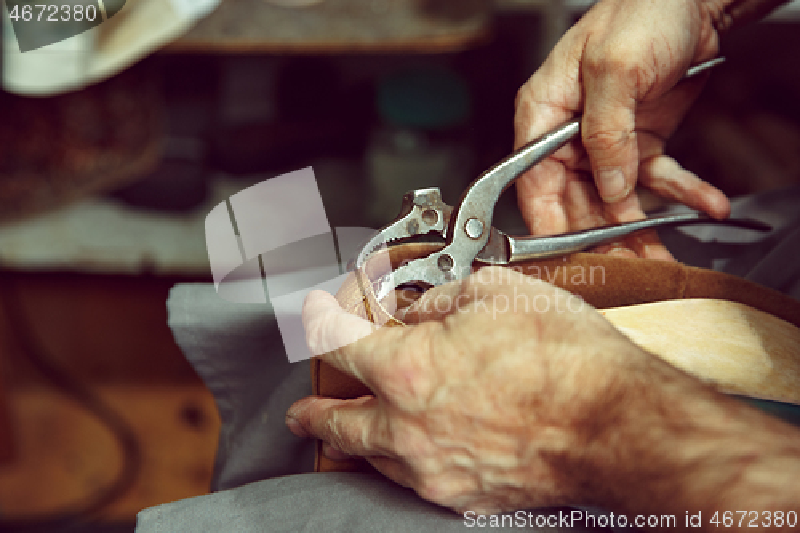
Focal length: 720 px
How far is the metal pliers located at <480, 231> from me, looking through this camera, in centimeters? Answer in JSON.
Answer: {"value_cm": 32.4}
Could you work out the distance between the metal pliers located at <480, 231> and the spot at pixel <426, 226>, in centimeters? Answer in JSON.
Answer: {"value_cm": 2.5}
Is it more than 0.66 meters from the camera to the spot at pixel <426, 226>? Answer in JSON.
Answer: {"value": false}
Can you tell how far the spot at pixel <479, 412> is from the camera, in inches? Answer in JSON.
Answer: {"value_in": 9.9}
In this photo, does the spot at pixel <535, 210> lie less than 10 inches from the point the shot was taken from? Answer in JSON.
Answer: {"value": false}
